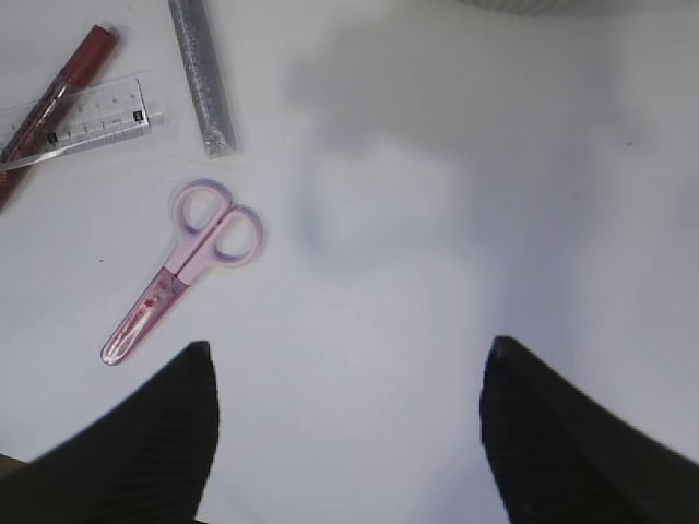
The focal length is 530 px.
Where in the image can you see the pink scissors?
(180,273)

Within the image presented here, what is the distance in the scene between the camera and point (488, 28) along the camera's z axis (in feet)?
0.899

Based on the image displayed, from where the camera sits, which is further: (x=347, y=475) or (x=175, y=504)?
(x=347, y=475)

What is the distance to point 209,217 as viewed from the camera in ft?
0.988

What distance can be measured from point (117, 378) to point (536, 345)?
0.792ft

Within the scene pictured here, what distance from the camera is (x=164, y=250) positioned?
1.003ft

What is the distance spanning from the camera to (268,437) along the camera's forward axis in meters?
0.314

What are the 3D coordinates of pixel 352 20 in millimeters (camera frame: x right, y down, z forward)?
(0, -115, 280)

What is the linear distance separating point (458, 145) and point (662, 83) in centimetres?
10.4

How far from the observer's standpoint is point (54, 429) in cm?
32.7

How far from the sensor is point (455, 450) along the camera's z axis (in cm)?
30.4

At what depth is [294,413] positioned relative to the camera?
1.018 ft

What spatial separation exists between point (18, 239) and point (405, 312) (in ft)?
0.748

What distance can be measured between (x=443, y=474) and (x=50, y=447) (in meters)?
0.237

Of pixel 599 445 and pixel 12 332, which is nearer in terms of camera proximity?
pixel 599 445

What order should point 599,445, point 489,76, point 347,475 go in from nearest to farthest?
point 599,445
point 489,76
point 347,475

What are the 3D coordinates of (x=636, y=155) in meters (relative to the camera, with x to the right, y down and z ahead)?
(0.145, -0.044, 0.275)

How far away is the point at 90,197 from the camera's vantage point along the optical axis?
1.005 ft
